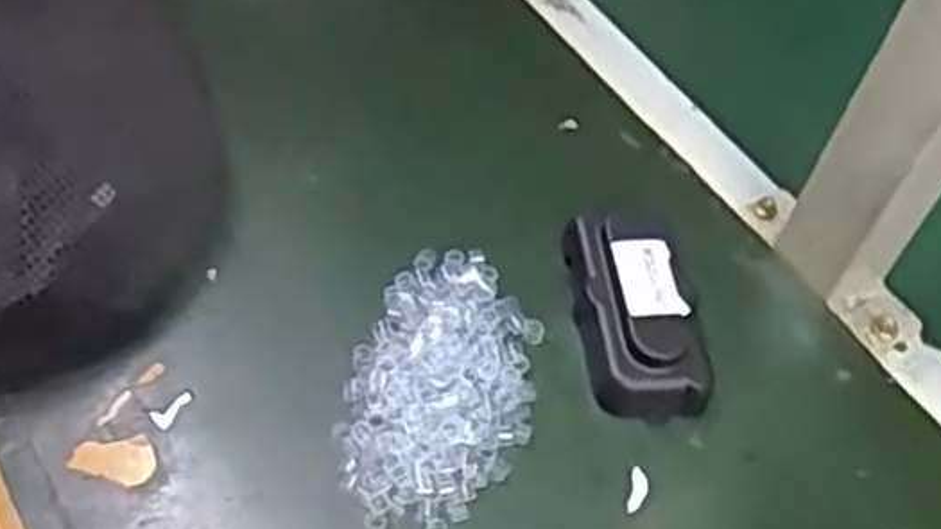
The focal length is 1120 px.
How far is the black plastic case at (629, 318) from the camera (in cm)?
50.2
